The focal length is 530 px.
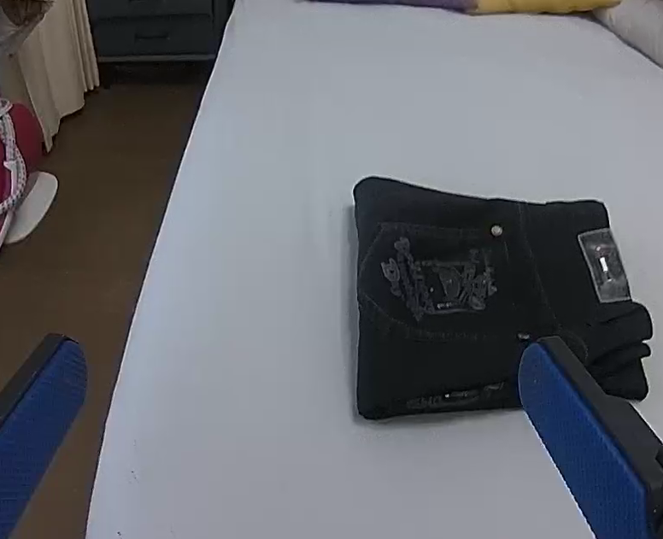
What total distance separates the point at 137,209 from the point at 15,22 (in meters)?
0.643

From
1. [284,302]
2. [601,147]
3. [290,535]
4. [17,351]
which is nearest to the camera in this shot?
[290,535]

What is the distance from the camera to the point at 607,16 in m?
1.172

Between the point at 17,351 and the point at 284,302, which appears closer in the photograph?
the point at 284,302

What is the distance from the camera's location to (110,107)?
1862mm

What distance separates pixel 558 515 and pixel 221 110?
68.6 centimetres

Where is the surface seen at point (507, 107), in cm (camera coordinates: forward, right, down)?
(79.2, 28.2, -25.0)

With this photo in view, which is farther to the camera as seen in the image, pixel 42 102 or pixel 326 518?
pixel 42 102

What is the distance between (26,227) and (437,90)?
1.196 meters

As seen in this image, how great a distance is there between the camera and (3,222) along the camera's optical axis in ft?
4.136

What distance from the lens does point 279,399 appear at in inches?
17.94

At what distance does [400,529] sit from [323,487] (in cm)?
7.0

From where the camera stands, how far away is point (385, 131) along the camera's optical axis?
2.384ft

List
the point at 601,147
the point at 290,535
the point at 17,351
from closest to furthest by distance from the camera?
the point at 290,535 < the point at 601,147 < the point at 17,351

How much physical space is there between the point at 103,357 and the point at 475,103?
942mm

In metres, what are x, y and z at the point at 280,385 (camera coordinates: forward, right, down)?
(0.465, -0.044, 0.103)

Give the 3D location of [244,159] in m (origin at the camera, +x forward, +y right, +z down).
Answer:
(0.673, -0.111, -0.141)

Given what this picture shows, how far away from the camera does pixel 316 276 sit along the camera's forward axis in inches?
21.63

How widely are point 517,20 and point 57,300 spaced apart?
4.355 ft

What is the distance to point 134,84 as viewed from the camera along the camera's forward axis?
6.546ft

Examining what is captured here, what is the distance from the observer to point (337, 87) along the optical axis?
32.12 inches

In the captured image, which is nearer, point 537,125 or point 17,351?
point 537,125

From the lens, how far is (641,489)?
0.074 metres
